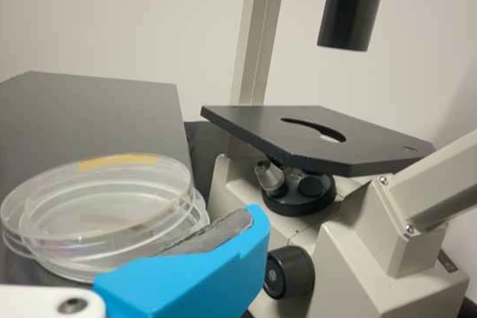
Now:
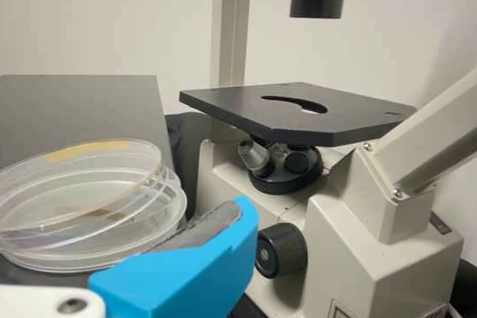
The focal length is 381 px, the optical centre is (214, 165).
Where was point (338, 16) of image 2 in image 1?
[365, 48]
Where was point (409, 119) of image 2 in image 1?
[426, 160]
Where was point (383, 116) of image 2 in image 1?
[401, 150]
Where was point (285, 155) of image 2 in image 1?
[300, 179]
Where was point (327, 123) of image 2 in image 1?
[345, 153]
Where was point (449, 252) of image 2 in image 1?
[453, 291]
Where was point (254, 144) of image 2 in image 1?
[271, 165]
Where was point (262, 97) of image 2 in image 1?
[281, 118]
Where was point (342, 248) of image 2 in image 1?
[350, 277]
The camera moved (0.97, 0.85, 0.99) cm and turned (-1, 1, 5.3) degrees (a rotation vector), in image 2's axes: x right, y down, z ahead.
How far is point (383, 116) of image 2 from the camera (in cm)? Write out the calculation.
In image 1: (401, 150)
Lens distortion: small
With the camera's turn undone = (401, 150) rotated by (1, -1, -5.3) degrees = (391, 127)
Disparity in y = 127 - 116 = 11 px
Pixels from centre = 127 - 165 = -38 px
Depth = (focal length * move down - pixels from centre * move ahead) / disparity = (381 * 0.85 - (-38) * 0.99) / 11 = (323.85 - (-37.62)) / 11 = 361.47 / 11 = 32.9 cm
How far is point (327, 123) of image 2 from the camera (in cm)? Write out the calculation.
In image 1: (345, 153)
Lens distortion: small
With the camera's turn undone = (345, 153) rotated by (1, -1, -5.3) degrees = (336, 135)
Disparity in y = 135 - 123 = 12 px
Pixels from centre = 135 - 165 = -30 px
Depth = (focal length * move down - pixels from centre * move ahead) / disparity = (381 * 0.85 - (-30) * 0.99) / 12 = (323.85 - (-29.7)) / 12 = 353.55 / 12 = 29.5 cm
